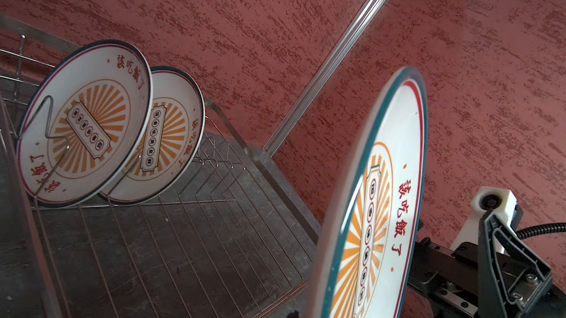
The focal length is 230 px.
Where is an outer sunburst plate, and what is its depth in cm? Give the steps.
Pixel: (168, 145)
Endpoints: (134, 203), (188, 75)
Size in pixels = √((188 - 134)² + (203 - 75)²) = 139 px
Physical size ≈ 16.4 cm
Distance = focal length · physical size / size in pixels = 230 · 16.4 / 139 = 27.1 cm
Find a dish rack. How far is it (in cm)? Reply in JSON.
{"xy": [166, 273], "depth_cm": 29.9}
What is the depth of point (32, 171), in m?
0.25
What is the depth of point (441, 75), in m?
0.64
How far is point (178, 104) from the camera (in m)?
0.31
